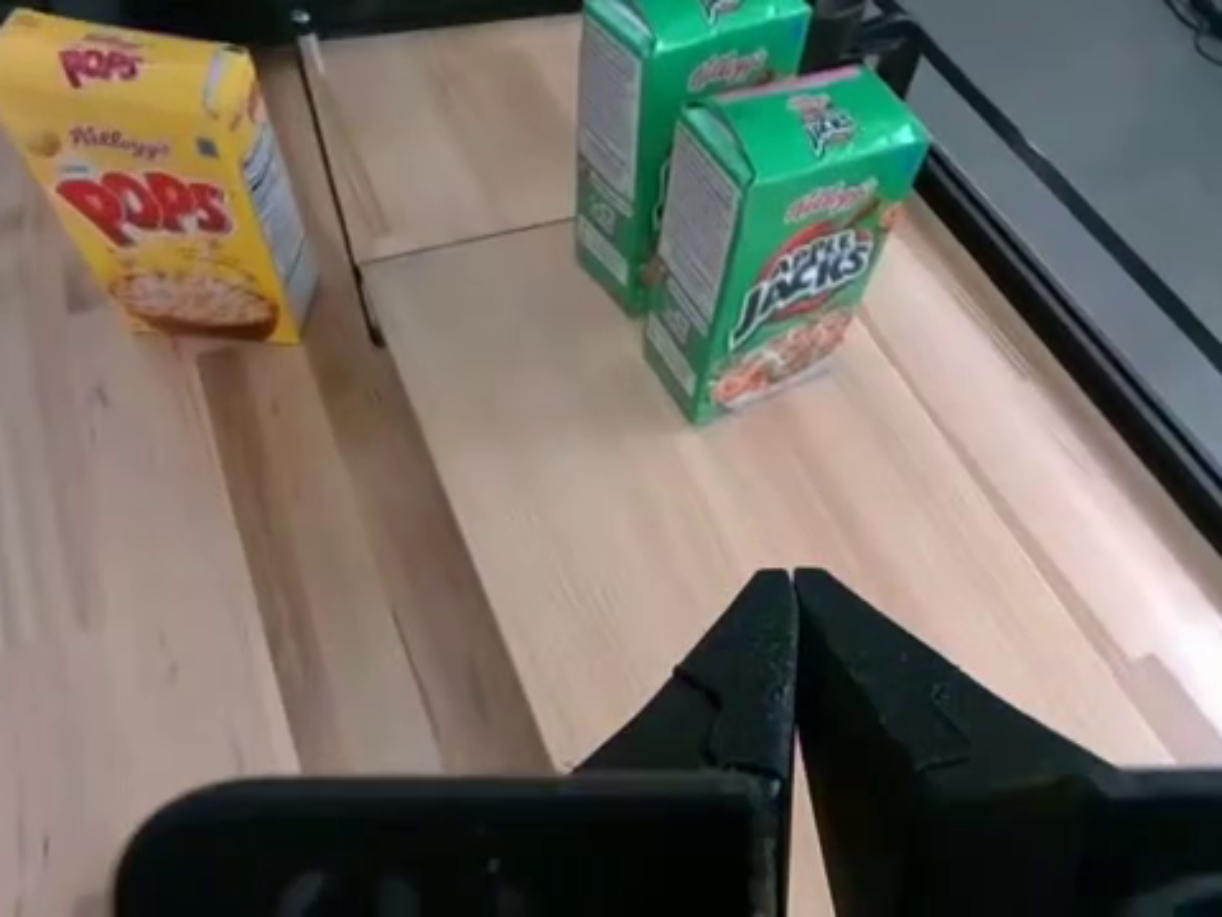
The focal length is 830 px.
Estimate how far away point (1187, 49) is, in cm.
274.3
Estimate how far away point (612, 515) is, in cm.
31.2
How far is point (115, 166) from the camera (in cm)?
29.9
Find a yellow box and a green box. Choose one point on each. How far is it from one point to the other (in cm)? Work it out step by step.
Yellow box: pixel (126, 105), depth ≈ 27.8 cm
Green box: pixel (798, 156), depth ≈ 24.6 cm
Offset in the image plane ≈ 22.6 cm
Depth offset = 27.8 - 24.6 = 3.2 cm
Total distance = √(offset in the image plane² + depth offset²) = √(22.6² + 3.2²) = 22.8 cm
